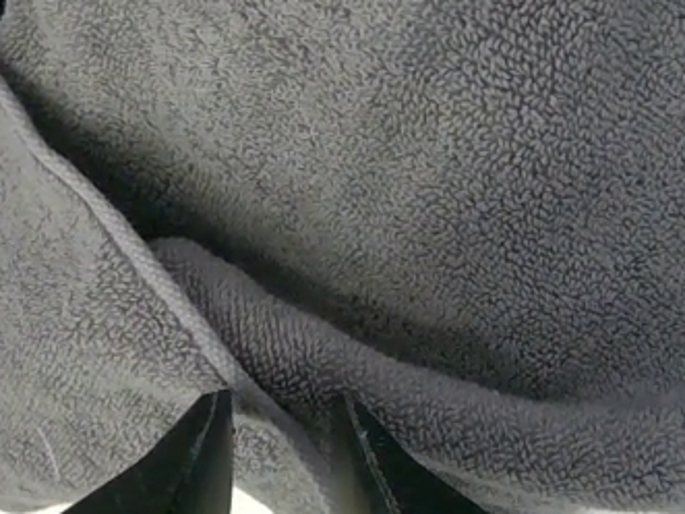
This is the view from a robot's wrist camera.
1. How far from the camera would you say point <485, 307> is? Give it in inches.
6.1 inches.
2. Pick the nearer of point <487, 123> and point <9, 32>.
Point <487, 123>.
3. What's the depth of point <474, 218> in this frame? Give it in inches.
5.6 inches.
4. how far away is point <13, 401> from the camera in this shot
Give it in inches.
7.3 inches.
